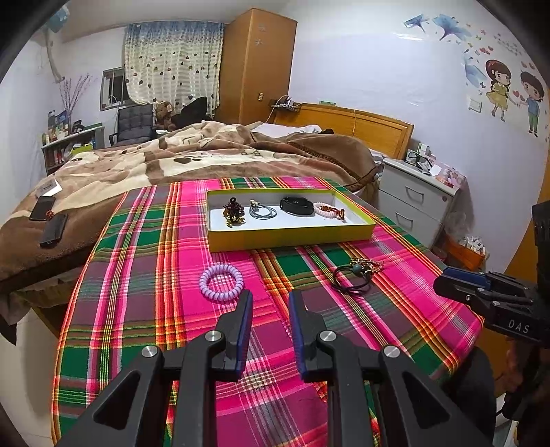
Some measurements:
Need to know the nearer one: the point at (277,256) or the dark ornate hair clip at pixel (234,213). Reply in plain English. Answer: Comparing how far the point at (277,256) and the dark ornate hair clip at pixel (234,213) are from the camera, the nearer is the point at (277,256).
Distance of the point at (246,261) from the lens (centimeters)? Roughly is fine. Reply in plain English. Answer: In this image, the depth of the point at (246,261) is roughly 28 centimeters.
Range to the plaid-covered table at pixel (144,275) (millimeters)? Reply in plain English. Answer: The plaid-covered table at pixel (144,275) has a depth from the camera of 225 millimeters.
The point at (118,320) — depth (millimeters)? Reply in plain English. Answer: The depth of the point at (118,320) is 165 millimeters.
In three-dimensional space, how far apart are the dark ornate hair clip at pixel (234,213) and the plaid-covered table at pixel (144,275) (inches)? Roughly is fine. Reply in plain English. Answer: The distance from the dark ornate hair clip at pixel (234,213) to the plaid-covered table at pixel (144,275) is 7 inches.
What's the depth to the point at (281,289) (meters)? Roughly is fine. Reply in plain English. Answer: The z-distance from the camera to the point at (281,289) is 0.24 meters.
